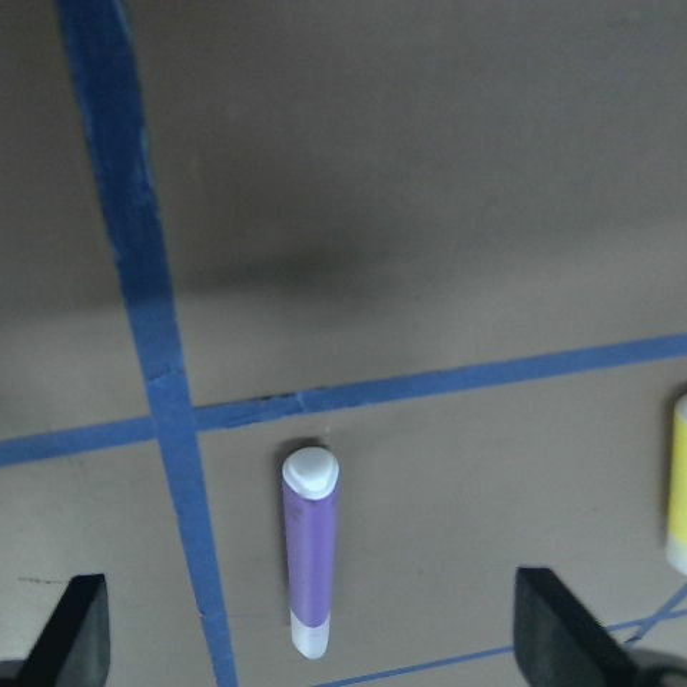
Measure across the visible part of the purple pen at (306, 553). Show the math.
Real size: about 1.4 cm
Opposite edges: (288, 553), (332, 553)
Size in the image = 332 - 288 = 44 px
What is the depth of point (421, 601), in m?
0.277
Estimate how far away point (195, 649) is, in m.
0.269
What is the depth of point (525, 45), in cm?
11.1
